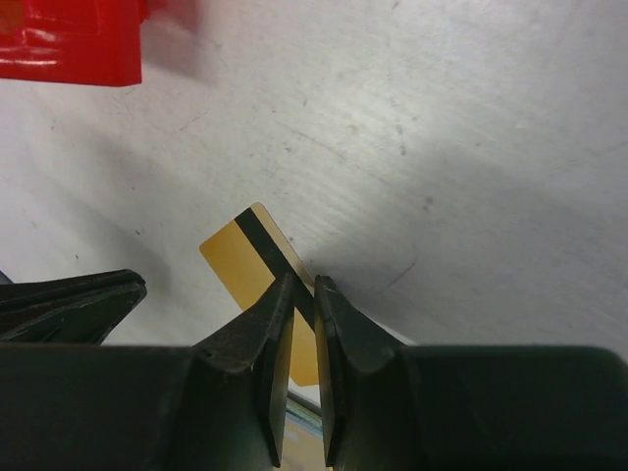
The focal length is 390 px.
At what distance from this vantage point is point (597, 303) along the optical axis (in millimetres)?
99

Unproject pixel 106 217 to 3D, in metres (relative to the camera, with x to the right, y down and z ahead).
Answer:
(-0.119, -0.010, 0.223)

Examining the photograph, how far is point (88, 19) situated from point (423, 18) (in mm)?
87

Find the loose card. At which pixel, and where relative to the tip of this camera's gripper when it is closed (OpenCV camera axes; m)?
(240, 255), offset (-0.028, -0.009, 0.021)

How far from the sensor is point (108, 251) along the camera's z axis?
0.24 meters

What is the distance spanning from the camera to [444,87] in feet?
0.31

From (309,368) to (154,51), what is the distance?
0.486ft

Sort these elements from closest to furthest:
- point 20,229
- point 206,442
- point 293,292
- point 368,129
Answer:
point 206,442 → point 368,129 → point 293,292 → point 20,229

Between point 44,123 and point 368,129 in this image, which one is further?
point 44,123

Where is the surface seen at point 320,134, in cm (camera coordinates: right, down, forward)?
(0.3, -3.1, 12.1)

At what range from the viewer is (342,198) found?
127 mm

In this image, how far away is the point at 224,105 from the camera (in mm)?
137

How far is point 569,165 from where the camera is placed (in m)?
0.09

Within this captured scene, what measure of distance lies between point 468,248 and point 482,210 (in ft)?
0.04

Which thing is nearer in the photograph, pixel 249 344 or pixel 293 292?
pixel 249 344

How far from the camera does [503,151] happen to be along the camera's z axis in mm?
95

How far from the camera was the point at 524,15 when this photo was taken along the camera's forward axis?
0.08 m
